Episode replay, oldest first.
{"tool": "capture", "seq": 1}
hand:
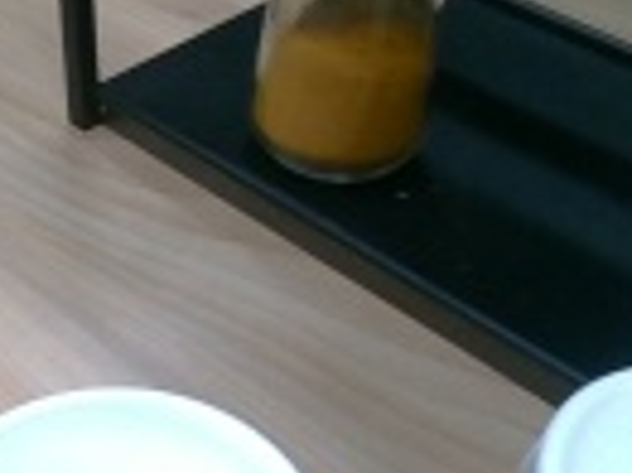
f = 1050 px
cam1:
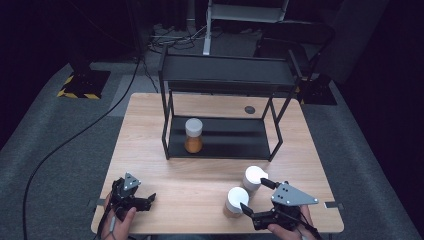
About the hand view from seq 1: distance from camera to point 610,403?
0.167 m
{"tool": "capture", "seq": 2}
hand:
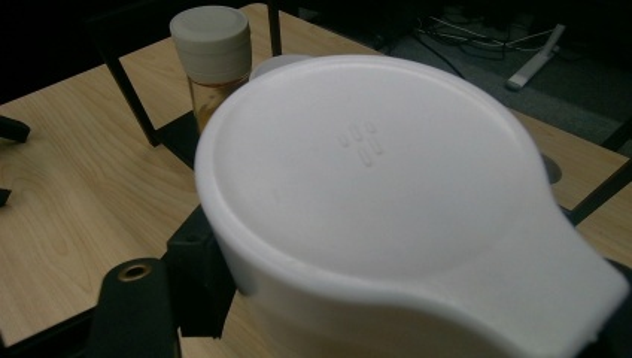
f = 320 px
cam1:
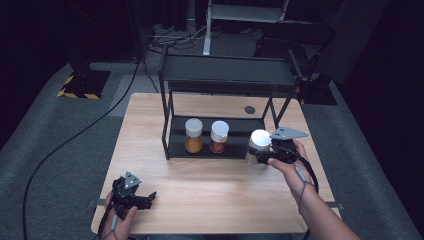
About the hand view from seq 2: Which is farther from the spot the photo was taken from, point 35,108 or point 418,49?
point 418,49
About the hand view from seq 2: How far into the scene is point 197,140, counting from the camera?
0.351 m
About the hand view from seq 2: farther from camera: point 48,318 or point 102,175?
point 102,175
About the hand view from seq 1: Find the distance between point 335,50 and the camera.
0.359 m
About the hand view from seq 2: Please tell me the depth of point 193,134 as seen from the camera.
0.357 m
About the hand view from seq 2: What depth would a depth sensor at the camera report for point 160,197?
0.321 m
